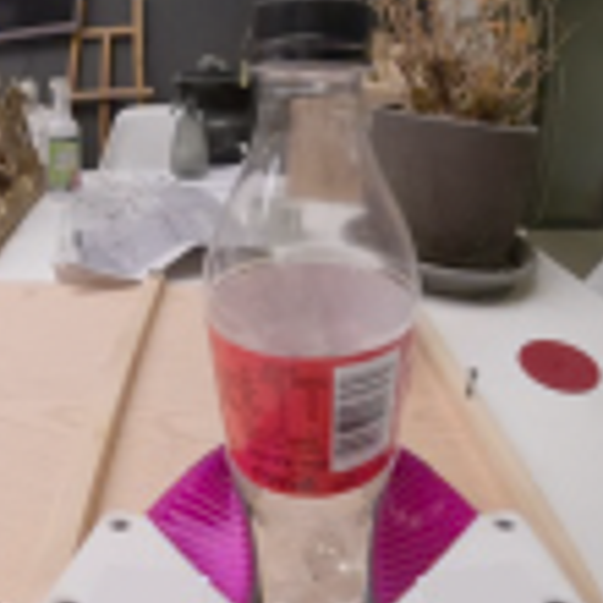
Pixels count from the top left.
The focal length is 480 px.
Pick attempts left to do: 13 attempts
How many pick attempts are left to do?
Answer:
13 attempts
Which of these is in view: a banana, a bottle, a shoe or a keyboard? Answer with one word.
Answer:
Bottle
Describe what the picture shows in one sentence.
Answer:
A clear plastic bottle with a red label and a dark cap stands between magenta gripper fingers, with a potted dried plant and a white table behind it.
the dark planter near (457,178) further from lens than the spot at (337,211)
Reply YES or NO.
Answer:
YES
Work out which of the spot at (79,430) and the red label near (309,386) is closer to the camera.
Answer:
The red label near (309,386), I think.
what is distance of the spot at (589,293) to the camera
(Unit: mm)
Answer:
Around 565mm.
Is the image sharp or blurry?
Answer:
The image is blurry and low in resolution.
